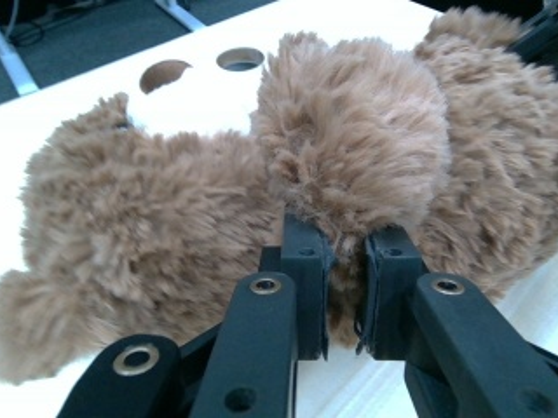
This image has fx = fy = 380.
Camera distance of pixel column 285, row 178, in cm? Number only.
9.8
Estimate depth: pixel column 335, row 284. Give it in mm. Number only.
93
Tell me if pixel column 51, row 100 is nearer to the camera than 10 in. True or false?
false
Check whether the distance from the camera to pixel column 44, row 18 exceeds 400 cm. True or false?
false
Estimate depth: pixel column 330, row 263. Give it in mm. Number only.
87
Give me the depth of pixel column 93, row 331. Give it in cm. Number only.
10.0
